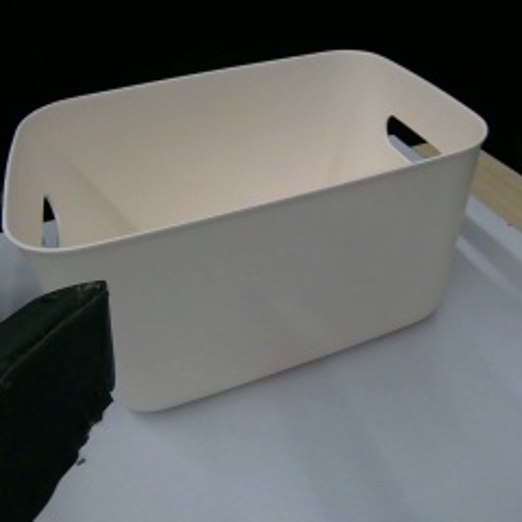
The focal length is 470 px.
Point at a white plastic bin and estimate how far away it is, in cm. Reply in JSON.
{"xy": [262, 227], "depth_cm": 22.8}
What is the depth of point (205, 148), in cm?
38.4
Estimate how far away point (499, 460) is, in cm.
26.8
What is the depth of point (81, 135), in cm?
33.5
